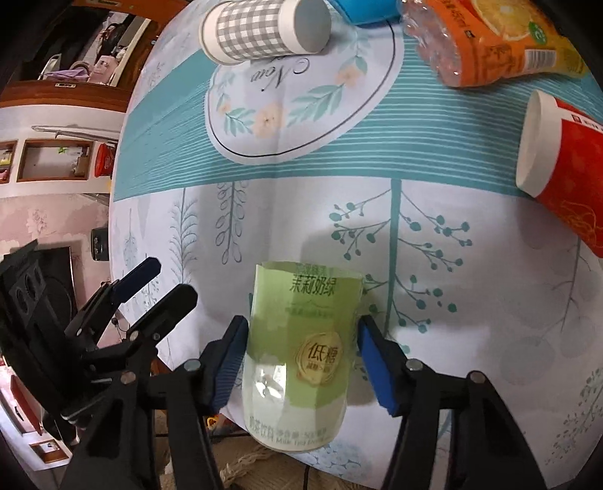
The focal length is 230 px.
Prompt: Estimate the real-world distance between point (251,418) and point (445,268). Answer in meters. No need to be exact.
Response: Somewhere around 0.13 meters.

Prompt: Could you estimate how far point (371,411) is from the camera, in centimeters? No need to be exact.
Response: Looks like 13 centimeters.

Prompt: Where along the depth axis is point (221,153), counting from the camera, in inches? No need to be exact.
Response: The camera is 7 inches from point (221,153).

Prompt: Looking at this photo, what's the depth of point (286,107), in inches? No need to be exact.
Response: That's 6 inches.

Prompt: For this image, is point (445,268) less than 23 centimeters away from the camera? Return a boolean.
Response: True

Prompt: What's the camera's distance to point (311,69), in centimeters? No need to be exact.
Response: Close to 13 centimeters.

